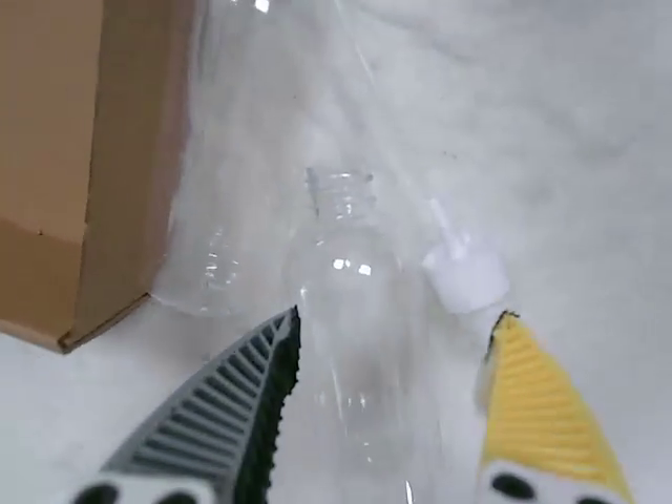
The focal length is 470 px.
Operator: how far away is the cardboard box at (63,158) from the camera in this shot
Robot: Somewhere near 17.2 centimetres.
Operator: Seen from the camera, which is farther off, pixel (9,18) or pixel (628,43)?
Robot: I'd go with pixel (9,18).
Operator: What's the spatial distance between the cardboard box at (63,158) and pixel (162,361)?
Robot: 8.5 centimetres
